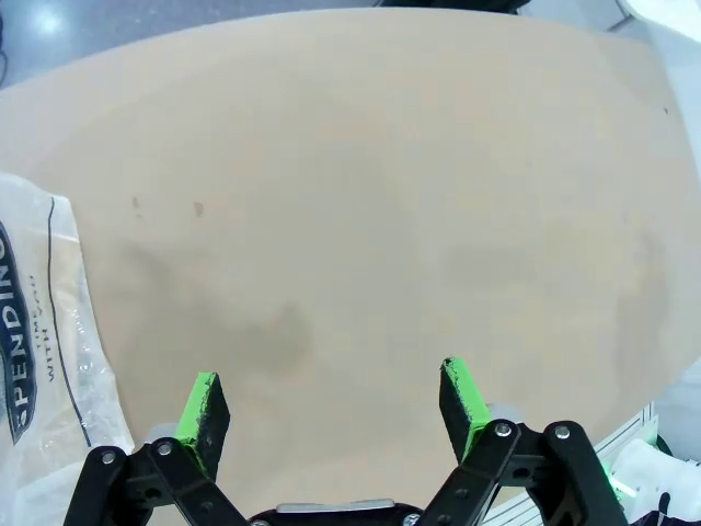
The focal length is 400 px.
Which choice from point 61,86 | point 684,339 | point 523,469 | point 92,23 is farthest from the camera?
point 92,23

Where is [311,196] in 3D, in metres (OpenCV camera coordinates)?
(-0.035, -0.064, 0.350)

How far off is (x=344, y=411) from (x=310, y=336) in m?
0.078

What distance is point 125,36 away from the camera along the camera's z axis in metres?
1.092

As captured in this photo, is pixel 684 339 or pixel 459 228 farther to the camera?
pixel 684 339

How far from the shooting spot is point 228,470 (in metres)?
0.324

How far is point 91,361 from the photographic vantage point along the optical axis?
11.67 inches

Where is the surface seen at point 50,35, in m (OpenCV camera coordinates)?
(-1.154, -0.898, 1.016)

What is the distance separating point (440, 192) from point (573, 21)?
156.6cm

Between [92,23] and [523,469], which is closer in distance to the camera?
[523,469]

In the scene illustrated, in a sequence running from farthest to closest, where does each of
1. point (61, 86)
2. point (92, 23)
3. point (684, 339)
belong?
1. point (92, 23)
2. point (684, 339)
3. point (61, 86)

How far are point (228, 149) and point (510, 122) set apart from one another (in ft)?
0.993

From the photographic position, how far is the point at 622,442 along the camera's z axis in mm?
637

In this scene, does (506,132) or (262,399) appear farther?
(506,132)

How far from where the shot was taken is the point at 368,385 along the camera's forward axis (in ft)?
1.171

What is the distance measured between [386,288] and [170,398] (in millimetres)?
221

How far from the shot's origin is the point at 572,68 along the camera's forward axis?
43.1cm

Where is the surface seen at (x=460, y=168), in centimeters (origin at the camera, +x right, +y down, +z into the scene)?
(11.2, -10.2, 38.4)

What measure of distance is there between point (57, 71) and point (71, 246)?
18.7 cm

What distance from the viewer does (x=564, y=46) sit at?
431 millimetres

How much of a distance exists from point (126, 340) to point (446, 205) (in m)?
0.325

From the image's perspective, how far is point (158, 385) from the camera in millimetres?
313

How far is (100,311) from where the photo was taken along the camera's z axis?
0.303m
